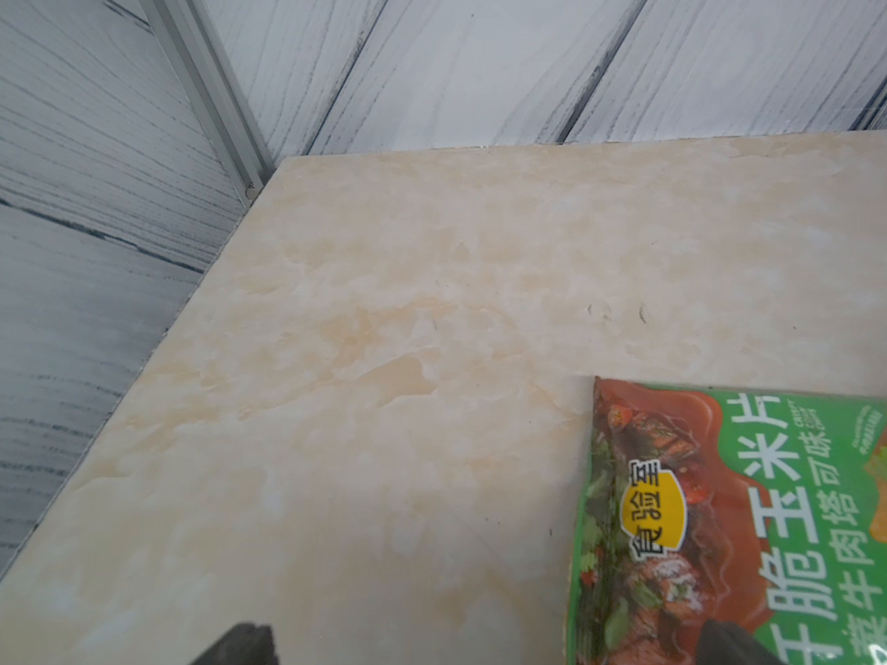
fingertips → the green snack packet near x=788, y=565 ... 96 mm.
